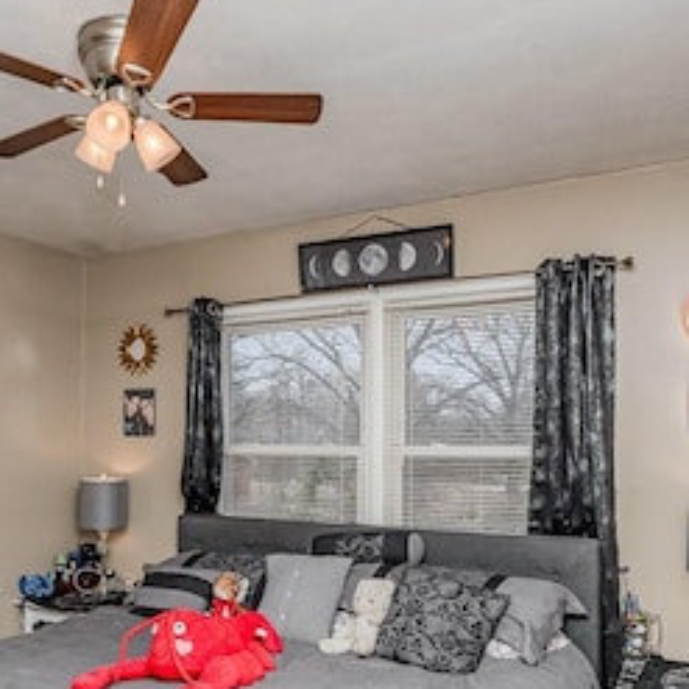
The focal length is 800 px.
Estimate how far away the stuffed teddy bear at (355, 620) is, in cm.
317.9
